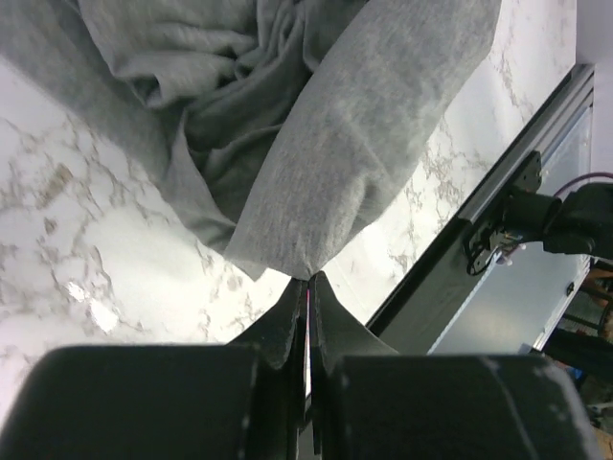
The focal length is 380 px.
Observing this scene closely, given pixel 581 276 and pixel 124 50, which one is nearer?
pixel 124 50

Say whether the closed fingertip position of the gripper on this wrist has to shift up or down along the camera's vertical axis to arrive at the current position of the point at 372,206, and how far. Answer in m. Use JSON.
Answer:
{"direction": "up", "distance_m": 0.028}

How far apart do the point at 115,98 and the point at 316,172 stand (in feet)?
0.446

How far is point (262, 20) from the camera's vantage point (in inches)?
8.83

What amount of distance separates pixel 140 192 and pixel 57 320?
8.9 centimetres

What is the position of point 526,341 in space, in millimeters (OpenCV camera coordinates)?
(458, 235, 793)

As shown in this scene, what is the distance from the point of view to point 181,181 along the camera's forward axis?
0.717 feet

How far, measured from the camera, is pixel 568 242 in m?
0.445

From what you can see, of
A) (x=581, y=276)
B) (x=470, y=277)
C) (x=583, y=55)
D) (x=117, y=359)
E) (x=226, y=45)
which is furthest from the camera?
(x=581, y=276)

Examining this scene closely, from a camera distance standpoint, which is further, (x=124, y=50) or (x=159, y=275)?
(x=159, y=275)

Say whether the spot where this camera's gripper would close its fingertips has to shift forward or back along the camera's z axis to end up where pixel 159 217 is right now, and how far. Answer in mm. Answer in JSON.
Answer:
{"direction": "forward", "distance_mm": 89}

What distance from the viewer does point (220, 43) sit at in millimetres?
217

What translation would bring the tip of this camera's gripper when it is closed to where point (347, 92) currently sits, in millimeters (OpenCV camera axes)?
(16, -75, 2)

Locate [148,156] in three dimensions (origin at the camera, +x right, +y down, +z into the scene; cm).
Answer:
(-9.7, -4.5, 22.2)

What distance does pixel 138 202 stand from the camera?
227 millimetres

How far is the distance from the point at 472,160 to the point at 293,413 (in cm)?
46.5

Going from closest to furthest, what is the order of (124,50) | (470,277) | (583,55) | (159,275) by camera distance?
(124,50)
(159,275)
(470,277)
(583,55)

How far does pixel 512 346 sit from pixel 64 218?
80.0 cm

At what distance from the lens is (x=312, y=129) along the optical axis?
0.148m

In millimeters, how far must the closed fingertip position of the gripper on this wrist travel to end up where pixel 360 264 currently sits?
235

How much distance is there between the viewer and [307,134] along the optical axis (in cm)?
14.8

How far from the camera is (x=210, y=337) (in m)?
0.288

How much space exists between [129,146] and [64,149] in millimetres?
32

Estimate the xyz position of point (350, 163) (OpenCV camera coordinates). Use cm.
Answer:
(1.4, -2.5, 14.0)

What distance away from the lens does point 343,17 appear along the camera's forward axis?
0.224 meters

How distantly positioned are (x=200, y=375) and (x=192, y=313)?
257 millimetres

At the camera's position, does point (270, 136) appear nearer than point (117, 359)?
No
